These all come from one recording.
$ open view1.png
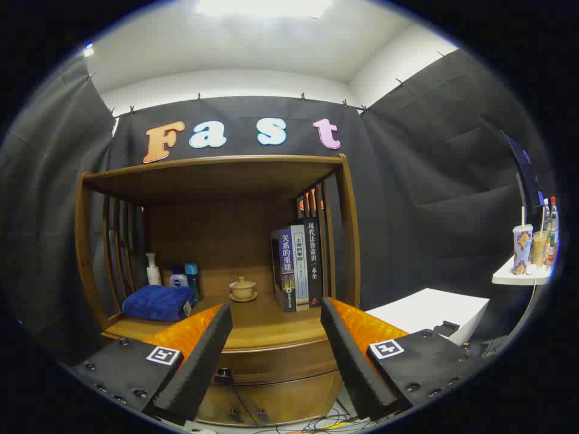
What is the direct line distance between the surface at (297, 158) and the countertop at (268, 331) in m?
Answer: 0.429 m
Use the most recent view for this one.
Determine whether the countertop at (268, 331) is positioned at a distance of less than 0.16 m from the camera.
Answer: nope
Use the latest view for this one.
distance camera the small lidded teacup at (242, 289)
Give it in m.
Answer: 0.553 m
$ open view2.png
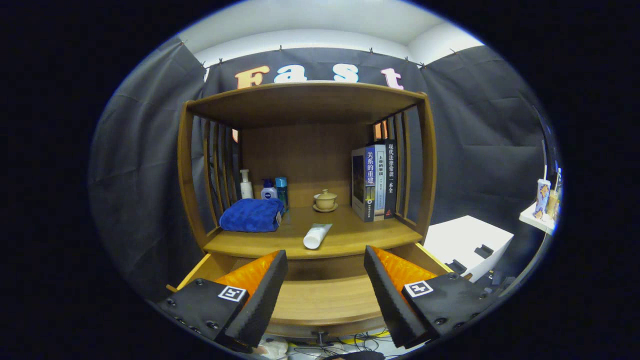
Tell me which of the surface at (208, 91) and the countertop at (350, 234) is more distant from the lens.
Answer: the surface at (208, 91)
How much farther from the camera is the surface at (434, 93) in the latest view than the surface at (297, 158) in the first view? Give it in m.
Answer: 0.613 m
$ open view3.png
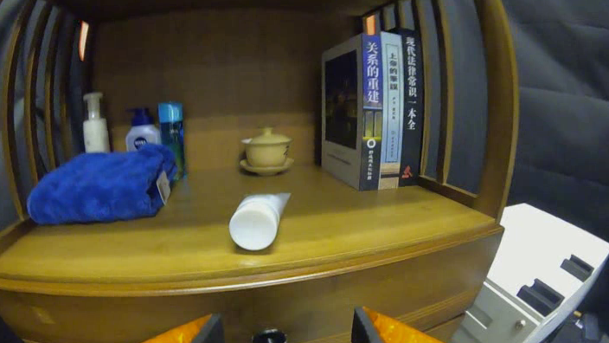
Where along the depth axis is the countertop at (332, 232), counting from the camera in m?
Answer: 0.261 m
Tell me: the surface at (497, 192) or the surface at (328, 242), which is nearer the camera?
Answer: the surface at (328, 242)
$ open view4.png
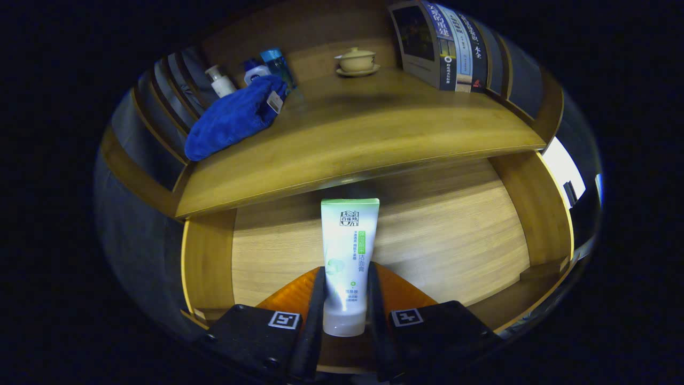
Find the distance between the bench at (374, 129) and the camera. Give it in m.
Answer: 0.164 m
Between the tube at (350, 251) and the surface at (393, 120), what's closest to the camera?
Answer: the tube at (350, 251)
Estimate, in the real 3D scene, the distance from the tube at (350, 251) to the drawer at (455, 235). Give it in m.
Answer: 0.171 m
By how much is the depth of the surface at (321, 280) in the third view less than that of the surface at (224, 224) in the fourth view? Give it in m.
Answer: 0.062 m
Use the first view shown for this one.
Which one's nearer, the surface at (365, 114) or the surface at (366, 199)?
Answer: the surface at (366, 199)
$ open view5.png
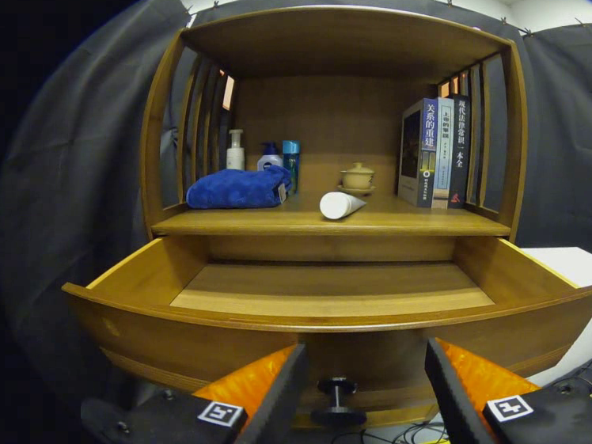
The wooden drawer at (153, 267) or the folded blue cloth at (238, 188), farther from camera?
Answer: the folded blue cloth
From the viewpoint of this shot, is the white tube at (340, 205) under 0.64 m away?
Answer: yep
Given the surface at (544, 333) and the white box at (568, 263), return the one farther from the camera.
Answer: the white box at (568, 263)
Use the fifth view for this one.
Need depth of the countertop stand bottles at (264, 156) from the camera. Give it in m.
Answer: 0.631 m
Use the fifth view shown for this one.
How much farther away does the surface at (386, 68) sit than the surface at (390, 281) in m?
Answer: 0.113 m
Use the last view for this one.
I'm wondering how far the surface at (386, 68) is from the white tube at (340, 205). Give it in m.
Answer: 0.487 m
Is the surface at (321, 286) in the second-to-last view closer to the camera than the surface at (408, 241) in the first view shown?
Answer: yep
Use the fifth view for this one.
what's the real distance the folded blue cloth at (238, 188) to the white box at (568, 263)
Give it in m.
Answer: 0.863 m
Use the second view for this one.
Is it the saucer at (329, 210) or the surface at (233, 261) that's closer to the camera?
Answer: the surface at (233, 261)
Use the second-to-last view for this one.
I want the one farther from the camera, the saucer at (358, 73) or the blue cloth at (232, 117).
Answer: the saucer
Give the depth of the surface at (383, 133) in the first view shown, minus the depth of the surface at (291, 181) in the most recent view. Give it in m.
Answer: 0.735 m
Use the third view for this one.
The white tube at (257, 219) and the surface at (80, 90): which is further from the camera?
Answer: the surface at (80, 90)
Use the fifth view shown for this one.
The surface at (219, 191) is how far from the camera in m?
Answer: 0.457 m
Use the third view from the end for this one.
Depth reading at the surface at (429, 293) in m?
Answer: 0.256 m
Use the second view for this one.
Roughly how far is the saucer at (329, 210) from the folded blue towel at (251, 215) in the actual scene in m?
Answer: 0.279 m
